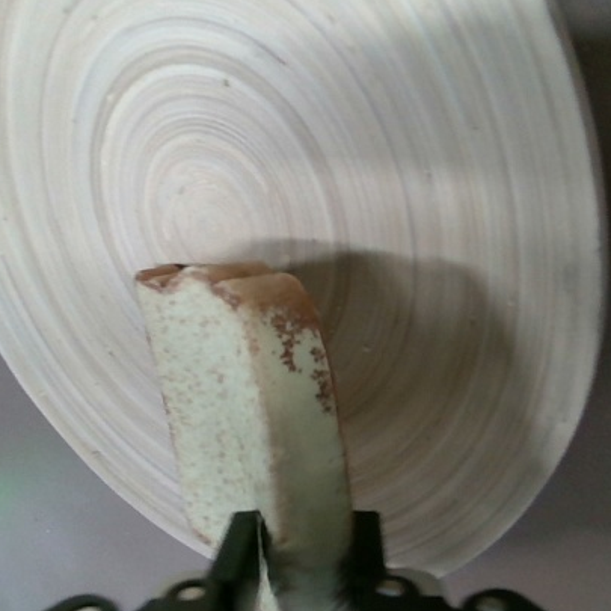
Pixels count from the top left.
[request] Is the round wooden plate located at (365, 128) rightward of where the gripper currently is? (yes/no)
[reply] Yes
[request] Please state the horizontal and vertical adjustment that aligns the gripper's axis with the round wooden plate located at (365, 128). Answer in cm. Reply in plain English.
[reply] To center the round wooden plate located at (365, 128) on the tool axis, the gripper moves 1.8 centimeters right and 11.7 centimeters up.
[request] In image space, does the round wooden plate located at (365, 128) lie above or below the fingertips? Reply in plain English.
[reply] The round wooden plate located at (365, 128) appears above the fingertips in the image.
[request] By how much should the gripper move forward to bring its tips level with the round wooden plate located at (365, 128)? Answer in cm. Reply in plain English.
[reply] Ignoring sideways offset, the round wooden plate located at (365, 128) is ahead of the fingertips along the gripper's pointing direction by 2.0 centimeters.
